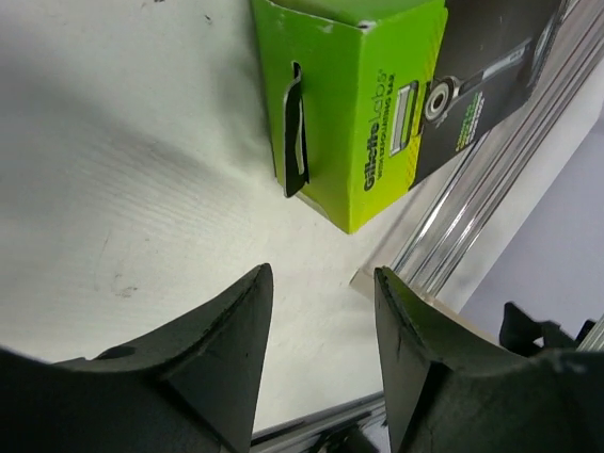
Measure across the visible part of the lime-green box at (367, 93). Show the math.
Physical span ≈ 6.8 cm
Edge pixels: (267, 108), (425, 85)
Apparent span = √((425 − 267)² + (108 − 85)²) = 160 px
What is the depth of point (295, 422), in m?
0.488
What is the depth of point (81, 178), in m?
0.148
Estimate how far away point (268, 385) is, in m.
0.370
